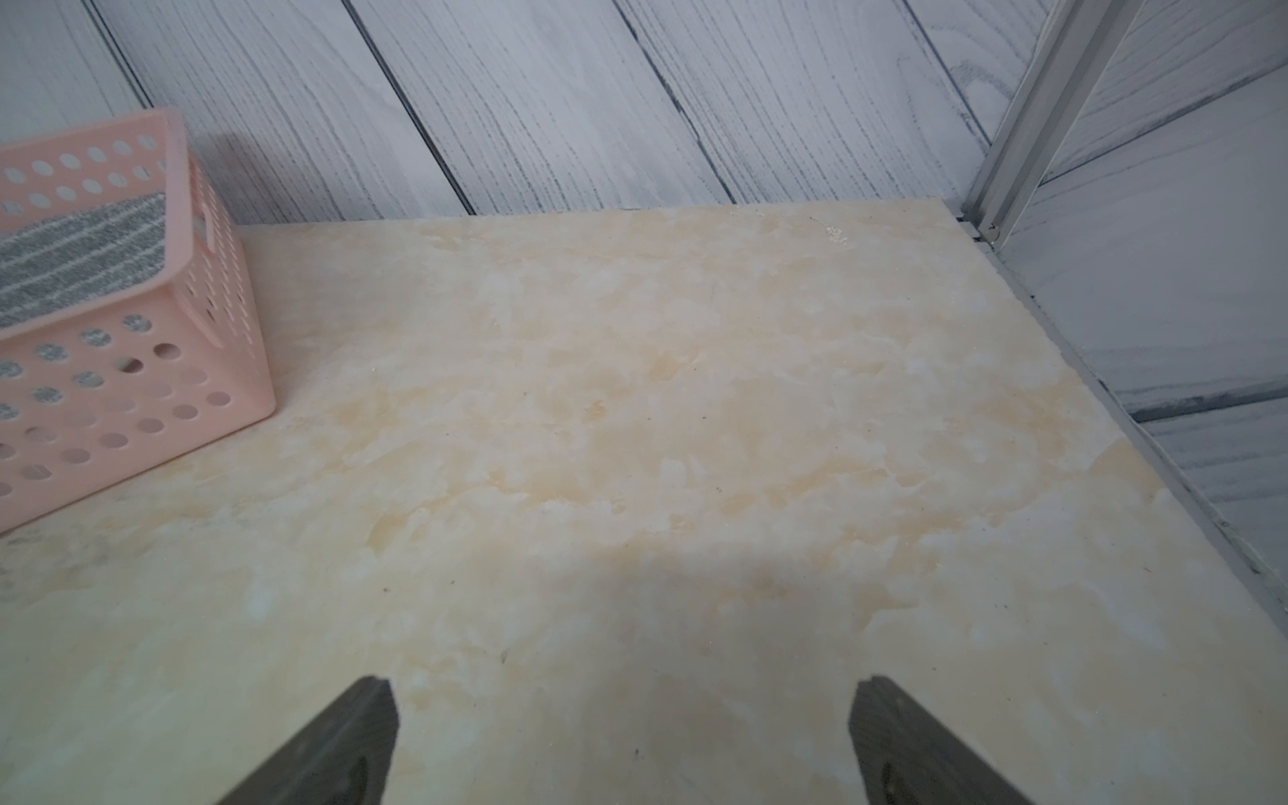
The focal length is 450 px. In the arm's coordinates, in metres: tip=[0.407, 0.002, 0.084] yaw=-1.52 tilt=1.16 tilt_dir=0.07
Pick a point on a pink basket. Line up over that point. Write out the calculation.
Pink basket: pixel (136, 373)
Spot straight below the gripper: (648, 730)
Gap right in the image ≈ -0.234 m
Gap up in the image ≈ 0.125 m
Image right, in the arm's axes = (cos(yaw), sin(yaw)) = (cos(-1.52), sin(-1.52)) = (0.051, -0.999)
Image up, in the arm's axes = (-sin(yaw), cos(yaw)) = (0.999, 0.051)
Move = gap right · image right + gap up · image up = -0.234 · (0.051, -0.999) + 0.125 · (0.999, 0.051) = (0.113, 0.240) m
Goal = tip + move = (0.407, 0.002) + (0.113, 0.240) = (0.520, 0.242) m
Distance to move = √(0.113² + 0.240²) = 0.265 m
Lined up to begin with (within 0.02 m)? 0.265 ≥ 0.02, so no
